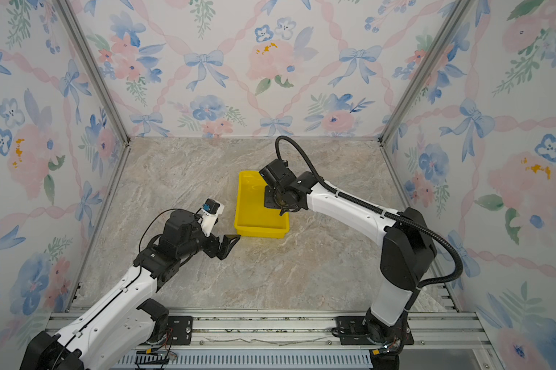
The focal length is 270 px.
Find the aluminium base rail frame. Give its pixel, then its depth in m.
(340, 336), 0.744 m
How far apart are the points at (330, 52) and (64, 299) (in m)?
1.199
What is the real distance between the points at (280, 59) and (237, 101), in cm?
24.2
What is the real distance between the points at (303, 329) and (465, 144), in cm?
73.2
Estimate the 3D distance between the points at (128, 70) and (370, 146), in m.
1.048
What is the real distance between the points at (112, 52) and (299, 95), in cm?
71.0
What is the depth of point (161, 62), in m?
0.981
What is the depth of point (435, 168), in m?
0.946
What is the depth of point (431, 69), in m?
0.952
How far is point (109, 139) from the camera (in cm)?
114.4
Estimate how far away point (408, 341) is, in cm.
73.7
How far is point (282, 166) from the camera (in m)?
0.693
